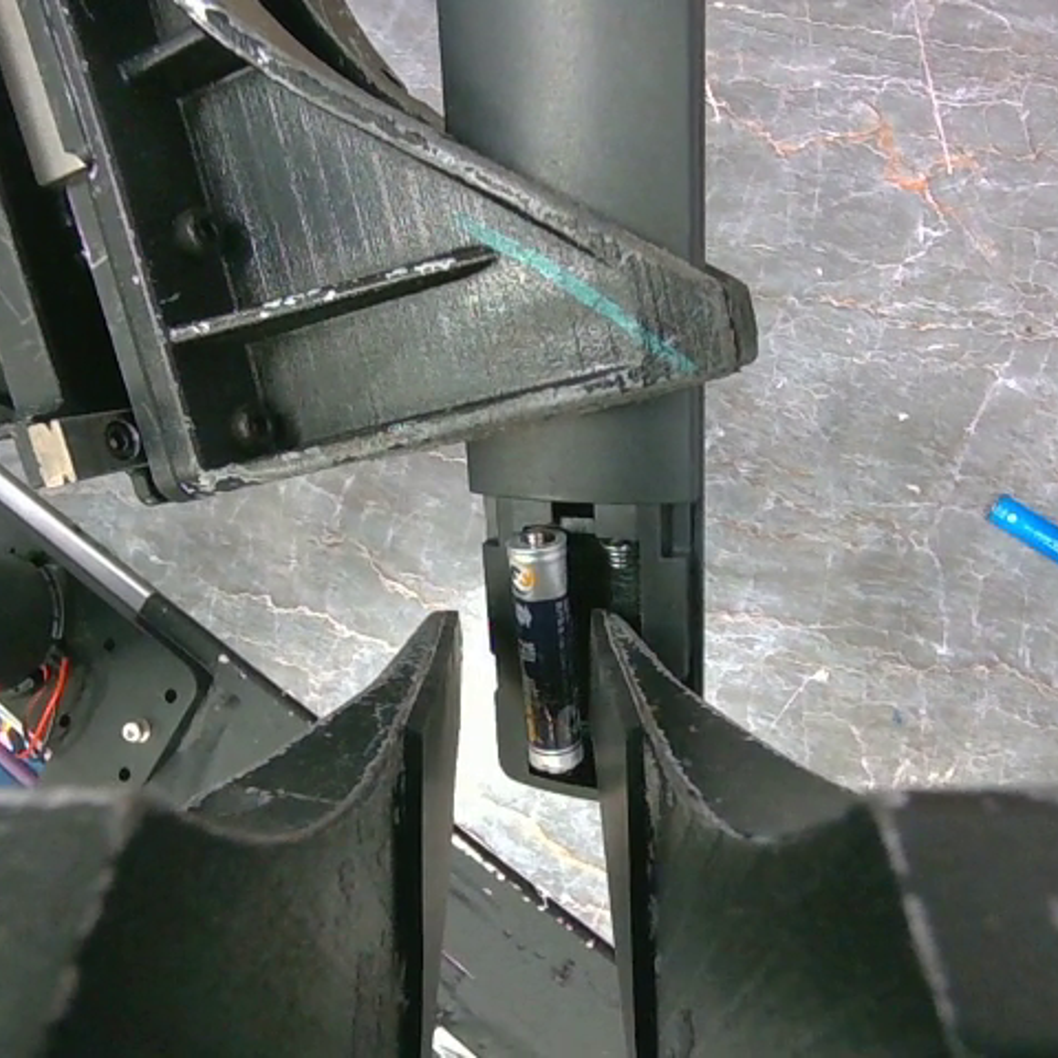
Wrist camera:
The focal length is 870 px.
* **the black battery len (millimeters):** 43
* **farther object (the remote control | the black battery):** black battery
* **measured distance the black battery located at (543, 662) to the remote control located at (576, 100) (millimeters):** 84
